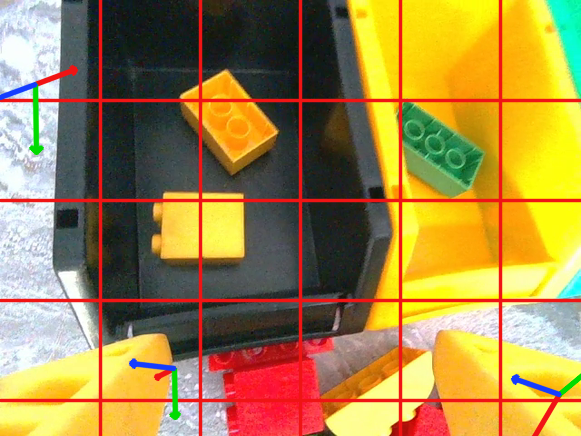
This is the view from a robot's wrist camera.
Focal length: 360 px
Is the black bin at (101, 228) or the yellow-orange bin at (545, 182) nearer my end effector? black bin
